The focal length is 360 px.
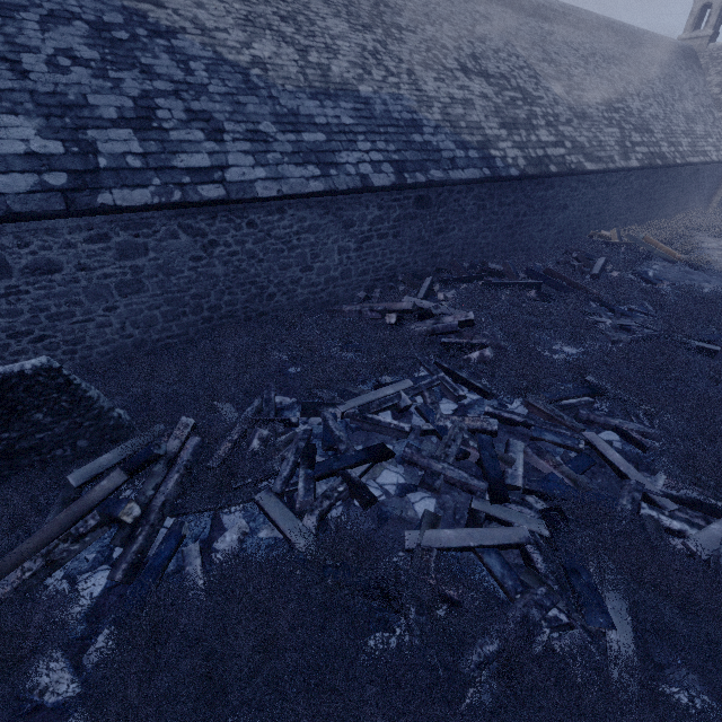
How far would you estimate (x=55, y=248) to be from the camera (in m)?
5.51

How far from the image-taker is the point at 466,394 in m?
6.20

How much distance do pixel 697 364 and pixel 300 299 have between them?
797 cm

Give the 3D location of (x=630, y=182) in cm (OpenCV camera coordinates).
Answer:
(1104, -734, 1481)

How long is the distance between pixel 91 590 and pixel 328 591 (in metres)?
2.31

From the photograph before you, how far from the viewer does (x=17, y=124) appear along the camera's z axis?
5.33m

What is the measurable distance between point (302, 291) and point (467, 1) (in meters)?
13.7

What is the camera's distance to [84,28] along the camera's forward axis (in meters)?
6.25

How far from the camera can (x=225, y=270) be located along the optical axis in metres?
7.10

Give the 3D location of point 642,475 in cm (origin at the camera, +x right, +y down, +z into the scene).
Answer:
(358, 146, 459)

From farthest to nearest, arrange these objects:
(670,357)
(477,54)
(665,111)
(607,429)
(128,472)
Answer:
(665,111) > (477,54) > (670,357) > (607,429) > (128,472)

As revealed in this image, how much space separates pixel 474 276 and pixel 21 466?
10.0 m

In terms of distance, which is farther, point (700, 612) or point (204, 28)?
point (204, 28)

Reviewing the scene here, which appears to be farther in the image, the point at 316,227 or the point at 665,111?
the point at 665,111

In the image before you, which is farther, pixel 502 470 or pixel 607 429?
pixel 607 429

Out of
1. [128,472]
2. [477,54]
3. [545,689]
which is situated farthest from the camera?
[477,54]

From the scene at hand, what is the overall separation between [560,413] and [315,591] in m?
4.35

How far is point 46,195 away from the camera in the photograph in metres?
5.18

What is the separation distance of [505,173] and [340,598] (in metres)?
11.0

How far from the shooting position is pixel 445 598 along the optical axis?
338 centimetres

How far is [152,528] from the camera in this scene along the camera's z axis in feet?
12.7

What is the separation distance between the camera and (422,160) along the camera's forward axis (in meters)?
8.91

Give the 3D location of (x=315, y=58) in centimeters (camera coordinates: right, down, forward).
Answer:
(-107, -710, 846)
